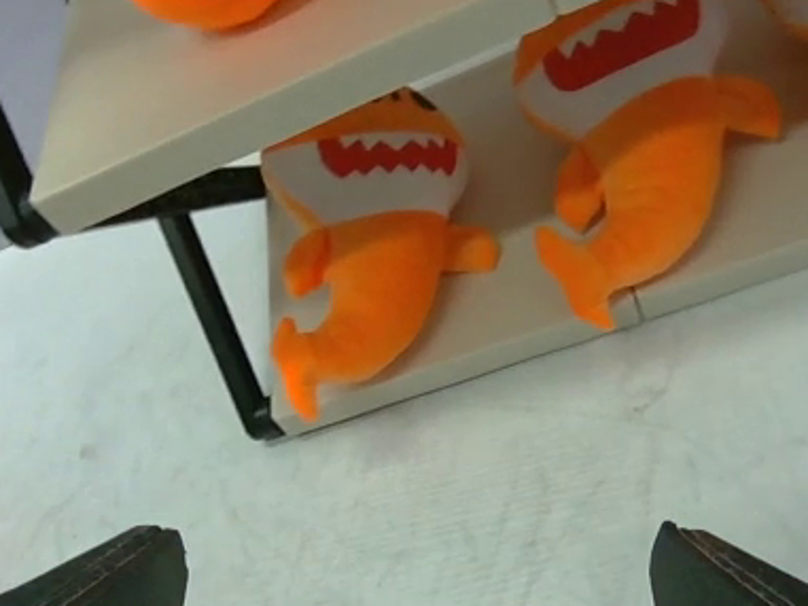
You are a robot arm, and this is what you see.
Question: What is the fingertip distance to the stuffed toy at (x=618, y=81)? A rough figure will do.
Answer: 37 centimetres

